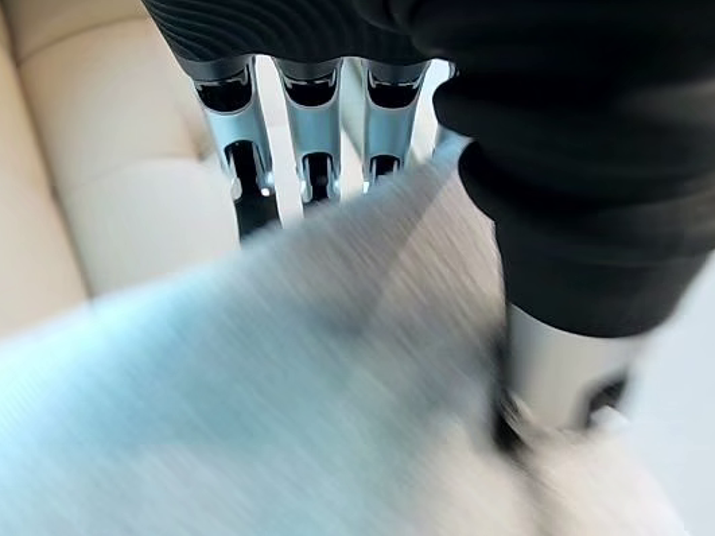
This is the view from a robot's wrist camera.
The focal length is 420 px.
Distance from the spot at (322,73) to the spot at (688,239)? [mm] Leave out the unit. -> 99
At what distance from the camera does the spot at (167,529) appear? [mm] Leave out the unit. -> 104
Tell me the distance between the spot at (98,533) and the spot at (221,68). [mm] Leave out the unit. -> 116
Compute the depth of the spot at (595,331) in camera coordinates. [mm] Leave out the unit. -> 61
